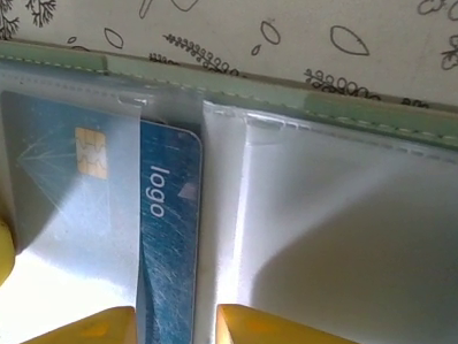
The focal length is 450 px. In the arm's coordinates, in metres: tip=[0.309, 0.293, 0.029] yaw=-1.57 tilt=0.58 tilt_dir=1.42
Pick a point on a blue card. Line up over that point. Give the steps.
Blue card: at (168, 295)
Spot straight below the gripper: (197, 303)
Offset right in the picture ≈ -0.007 m
Offset up in the picture ≈ 0.000 m
Picture right, in the arm's axes = (cos(yaw), sin(yaw)) = (cos(-1.57), sin(-1.57)) = (0.001, -1.000)
Picture up, in the arm's axes = (-sin(yaw), cos(yaw)) = (1.000, 0.001)
Move = offset right × picture right + offset up × picture up = -0.007 × (0.001, -1.000) + 0.000 × (1.000, 0.001) = (0.000, 0.007) m
Goal = tip + move = (0.309, 0.293) + (0.000, 0.007) = (0.309, 0.300) m
Length of the move = √(0.000² + 0.007²) = 0.007 m
Lined up already (within 0.02 m)? 0.007 < 0.02, so yes
